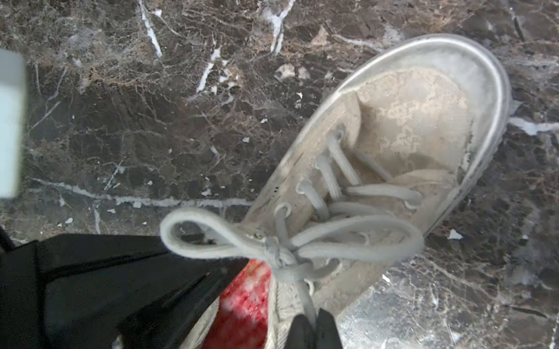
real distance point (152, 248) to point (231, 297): 0.04 m.
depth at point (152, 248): 0.13 m.
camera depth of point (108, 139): 0.28 m.
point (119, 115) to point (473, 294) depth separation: 0.11 m.
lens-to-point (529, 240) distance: 0.15 m.
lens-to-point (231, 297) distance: 0.15 m.
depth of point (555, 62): 0.16 m.
